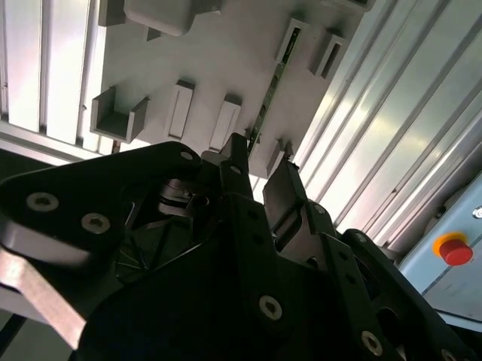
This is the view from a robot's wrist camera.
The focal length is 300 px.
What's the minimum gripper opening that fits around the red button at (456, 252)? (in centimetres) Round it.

Close to 3 cm.

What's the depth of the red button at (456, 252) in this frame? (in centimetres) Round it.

That's 32 cm.

